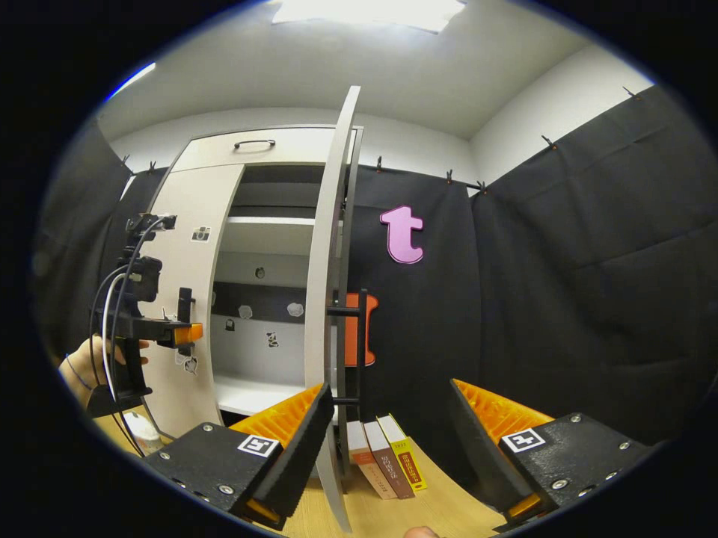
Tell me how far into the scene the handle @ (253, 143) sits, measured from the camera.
Looks like 41 centimeters.

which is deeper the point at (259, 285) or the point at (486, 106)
The farther one is the point at (486, 106).

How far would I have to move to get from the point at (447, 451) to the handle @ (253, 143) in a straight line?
About 142 centimeters, straight-line.

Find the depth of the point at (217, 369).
Looks like 55 centimeters.

